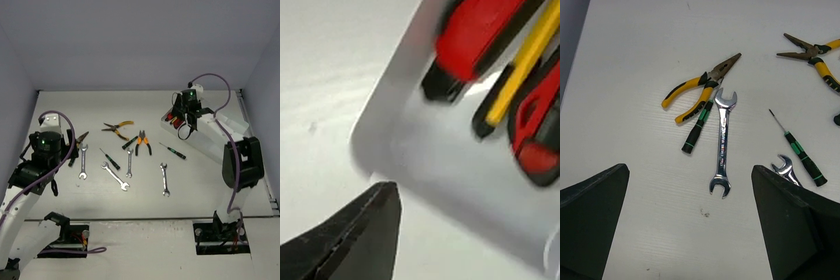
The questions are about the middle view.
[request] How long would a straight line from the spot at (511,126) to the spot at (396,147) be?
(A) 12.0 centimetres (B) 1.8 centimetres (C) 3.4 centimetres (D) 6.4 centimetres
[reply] D
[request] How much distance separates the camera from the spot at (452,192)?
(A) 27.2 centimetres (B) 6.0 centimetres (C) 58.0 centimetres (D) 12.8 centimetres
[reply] A
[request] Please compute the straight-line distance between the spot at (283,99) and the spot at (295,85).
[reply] 1.1 centimetres.
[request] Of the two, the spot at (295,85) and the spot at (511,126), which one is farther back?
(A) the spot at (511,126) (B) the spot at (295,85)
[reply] B
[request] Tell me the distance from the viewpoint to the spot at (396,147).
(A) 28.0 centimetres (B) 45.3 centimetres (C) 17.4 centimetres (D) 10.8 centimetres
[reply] A
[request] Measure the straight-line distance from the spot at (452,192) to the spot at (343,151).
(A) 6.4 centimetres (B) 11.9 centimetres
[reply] A
